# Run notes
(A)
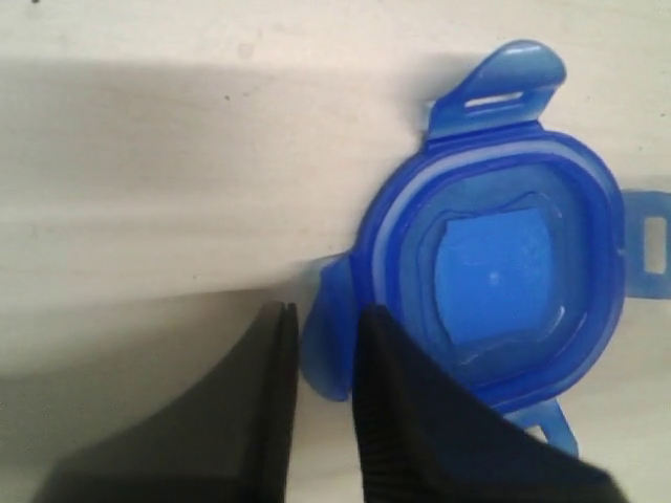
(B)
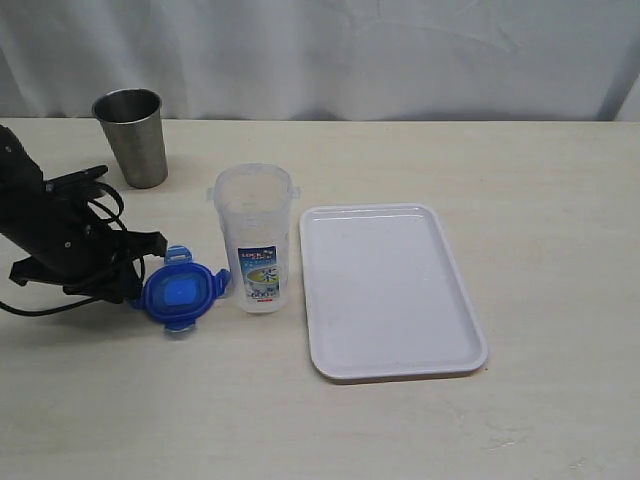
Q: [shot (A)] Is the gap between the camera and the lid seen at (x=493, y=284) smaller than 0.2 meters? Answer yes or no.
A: yes
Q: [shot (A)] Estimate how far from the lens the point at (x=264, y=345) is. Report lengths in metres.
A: 0.093
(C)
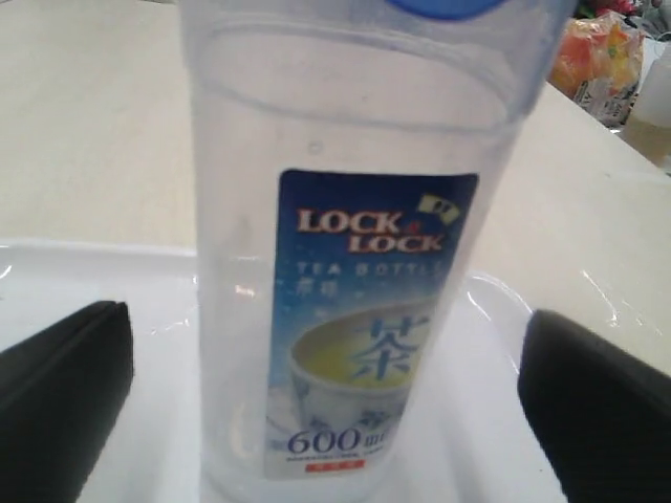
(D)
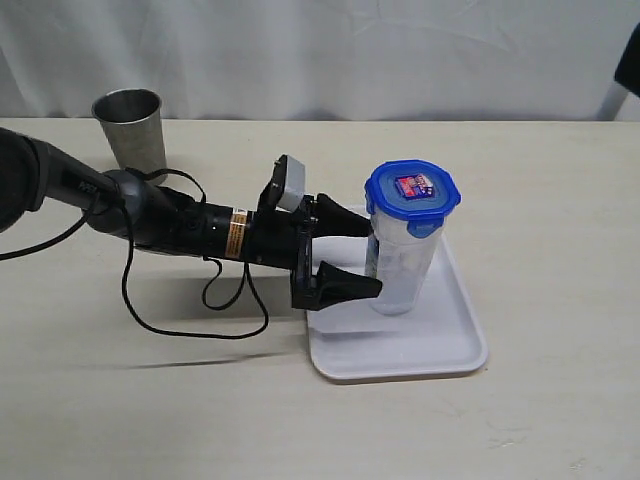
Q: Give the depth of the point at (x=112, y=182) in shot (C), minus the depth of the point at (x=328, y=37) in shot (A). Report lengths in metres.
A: 0.167
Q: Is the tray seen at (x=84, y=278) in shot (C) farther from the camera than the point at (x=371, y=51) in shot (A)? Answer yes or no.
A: yes
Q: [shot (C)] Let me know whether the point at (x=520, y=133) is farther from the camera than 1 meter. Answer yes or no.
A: no
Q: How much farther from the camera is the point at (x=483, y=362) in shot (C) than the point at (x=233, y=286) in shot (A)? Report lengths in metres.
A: 0.084
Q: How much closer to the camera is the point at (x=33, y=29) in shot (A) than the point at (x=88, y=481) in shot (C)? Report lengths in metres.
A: 0.044
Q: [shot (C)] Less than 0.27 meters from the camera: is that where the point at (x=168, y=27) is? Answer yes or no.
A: no
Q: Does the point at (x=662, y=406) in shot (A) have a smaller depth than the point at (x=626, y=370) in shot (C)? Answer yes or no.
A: no
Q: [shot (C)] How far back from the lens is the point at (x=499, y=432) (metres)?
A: 0.183
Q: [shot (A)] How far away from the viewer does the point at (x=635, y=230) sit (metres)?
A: 0.157
